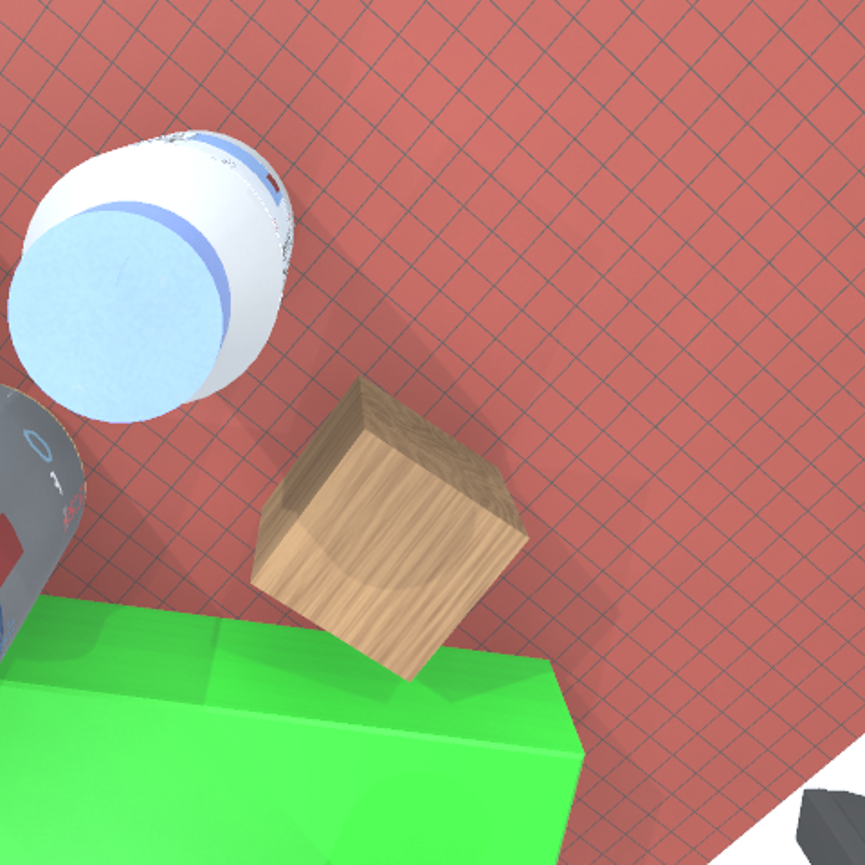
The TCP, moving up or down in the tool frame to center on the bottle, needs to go 34 millimeters up.
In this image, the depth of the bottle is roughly 142 millimeters.
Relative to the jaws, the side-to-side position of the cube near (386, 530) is 13 millimeters to the right.
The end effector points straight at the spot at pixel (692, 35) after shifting 78 millimeters to the right and 68 millimeters up.
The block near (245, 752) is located 149 millimeters from the end effector's fingertips.
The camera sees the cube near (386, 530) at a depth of 215 millimeters.
